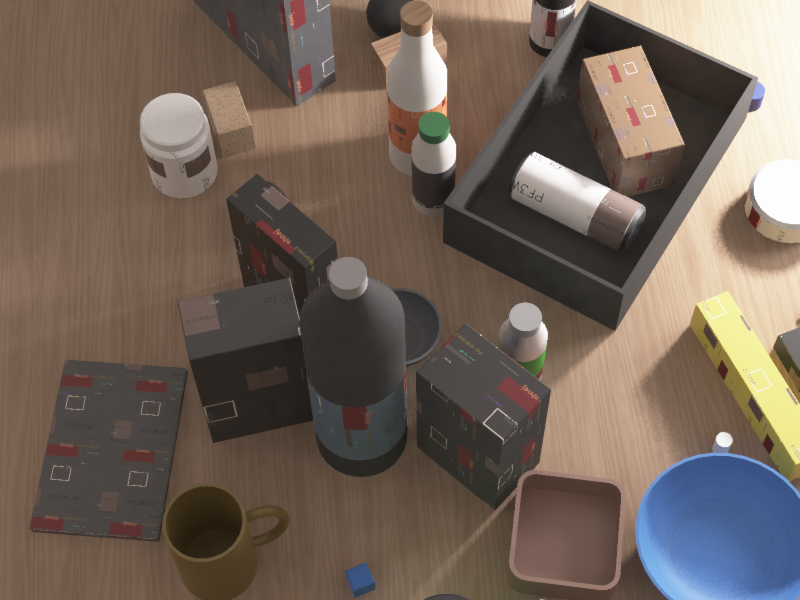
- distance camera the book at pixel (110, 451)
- Maybe 1.50 metres.
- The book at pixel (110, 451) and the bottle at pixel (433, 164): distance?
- Close to 0.42 metres.
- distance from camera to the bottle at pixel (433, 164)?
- Maybe 1.55 metres.
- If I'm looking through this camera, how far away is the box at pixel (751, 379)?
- Close to 1.49 metres.
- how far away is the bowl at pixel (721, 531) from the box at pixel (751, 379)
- 0.15 metres or so.
